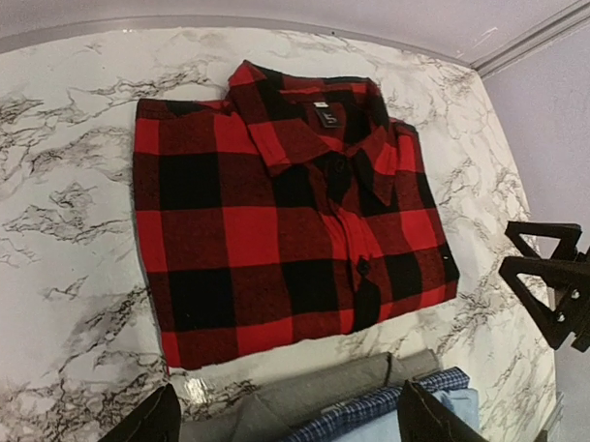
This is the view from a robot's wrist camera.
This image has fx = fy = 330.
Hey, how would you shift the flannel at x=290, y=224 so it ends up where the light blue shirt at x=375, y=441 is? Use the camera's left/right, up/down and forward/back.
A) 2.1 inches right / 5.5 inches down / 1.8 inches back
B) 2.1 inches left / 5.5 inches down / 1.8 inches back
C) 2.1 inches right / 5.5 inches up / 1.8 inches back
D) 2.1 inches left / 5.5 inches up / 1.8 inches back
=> A
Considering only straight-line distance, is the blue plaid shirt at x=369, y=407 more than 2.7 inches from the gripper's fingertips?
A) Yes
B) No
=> A
